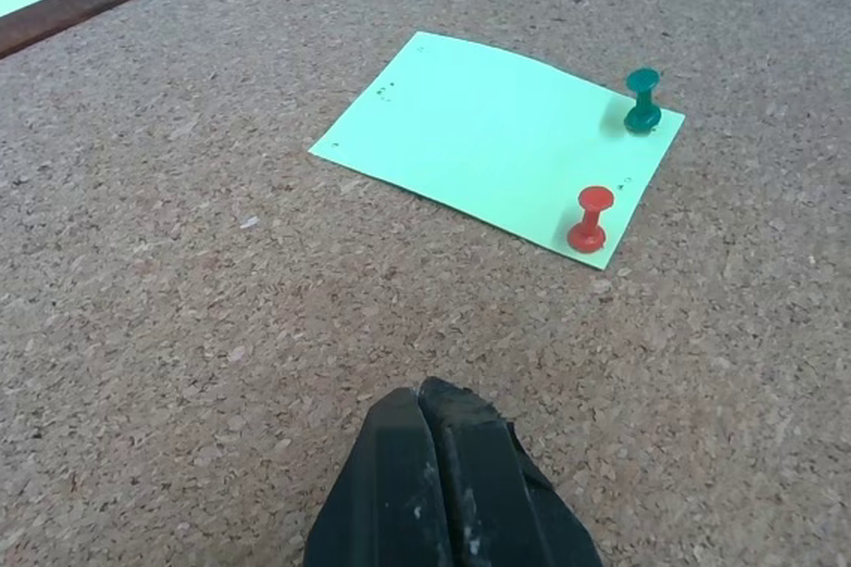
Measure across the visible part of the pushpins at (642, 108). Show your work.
Real size ≈ 1.6 cm
Opposite edges: (642, 70), (642, 133)
Apparent size = 133 − 70 = 63 px
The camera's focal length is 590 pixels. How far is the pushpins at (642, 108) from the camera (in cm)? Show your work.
Depth = focal length × real size / apparent size = 590 × 1.6 / 63 = 15.0 cm
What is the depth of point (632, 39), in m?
0.18
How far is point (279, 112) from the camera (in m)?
0.16
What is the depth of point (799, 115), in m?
0.16
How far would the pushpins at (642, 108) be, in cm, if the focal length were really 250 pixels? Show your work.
Depth = focal length × real size / apparent size = 250 × 1.6 / 63 = 6.3 cm
